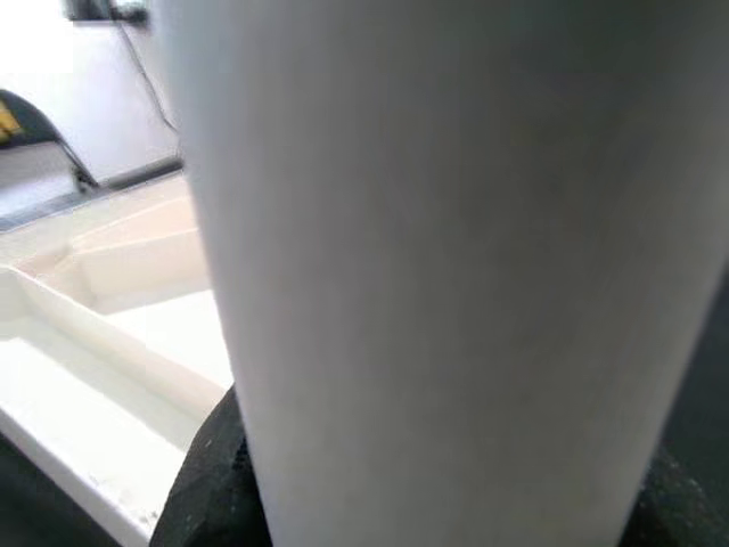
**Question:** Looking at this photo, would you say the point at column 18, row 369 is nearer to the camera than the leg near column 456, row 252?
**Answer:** no

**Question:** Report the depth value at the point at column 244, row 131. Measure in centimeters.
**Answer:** approx. 4.6 cm

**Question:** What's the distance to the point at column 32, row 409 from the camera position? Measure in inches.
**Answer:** approx. 7.1 in

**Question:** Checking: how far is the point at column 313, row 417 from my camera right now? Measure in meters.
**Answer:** approx. 0.056 m

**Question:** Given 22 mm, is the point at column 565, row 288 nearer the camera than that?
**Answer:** no

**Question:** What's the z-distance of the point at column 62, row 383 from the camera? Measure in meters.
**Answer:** approx. 0.192 m

